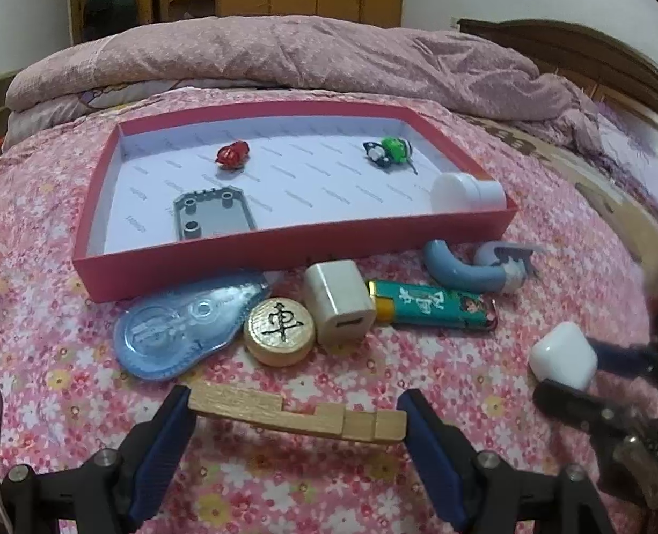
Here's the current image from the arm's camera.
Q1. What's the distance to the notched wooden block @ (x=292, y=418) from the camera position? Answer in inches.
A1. 3.9 in

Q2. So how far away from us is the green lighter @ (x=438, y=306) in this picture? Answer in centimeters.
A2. 16.4 cm

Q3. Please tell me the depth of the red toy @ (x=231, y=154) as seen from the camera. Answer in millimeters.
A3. 222 mm

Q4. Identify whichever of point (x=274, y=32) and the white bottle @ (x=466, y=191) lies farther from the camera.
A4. point (x=274, y=32)

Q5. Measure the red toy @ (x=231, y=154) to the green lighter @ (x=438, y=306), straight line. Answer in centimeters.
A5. 17.2 cm

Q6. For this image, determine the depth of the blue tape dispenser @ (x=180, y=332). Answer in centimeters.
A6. 12.8 cm

